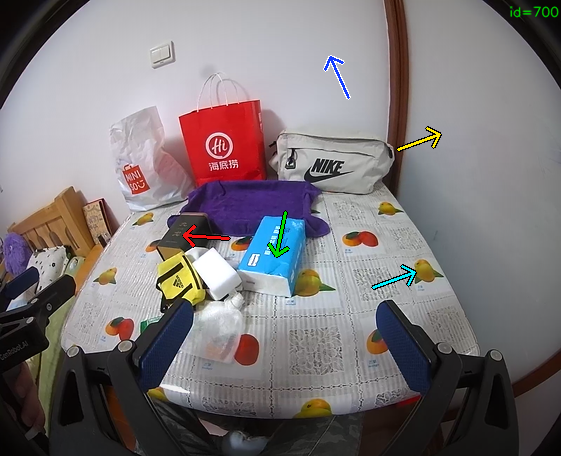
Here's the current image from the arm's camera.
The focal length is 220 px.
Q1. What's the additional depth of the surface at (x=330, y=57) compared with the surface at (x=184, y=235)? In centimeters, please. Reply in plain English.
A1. Something like 10.5 cm.

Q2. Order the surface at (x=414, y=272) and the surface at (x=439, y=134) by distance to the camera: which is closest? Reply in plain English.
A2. The surface at (x=414, y=272) is closest.

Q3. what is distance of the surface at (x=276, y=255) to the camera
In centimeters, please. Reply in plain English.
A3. About 36.1 cm from the camera.

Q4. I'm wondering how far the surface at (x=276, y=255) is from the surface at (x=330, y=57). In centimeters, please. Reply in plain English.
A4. Looks like 66.3 cm.

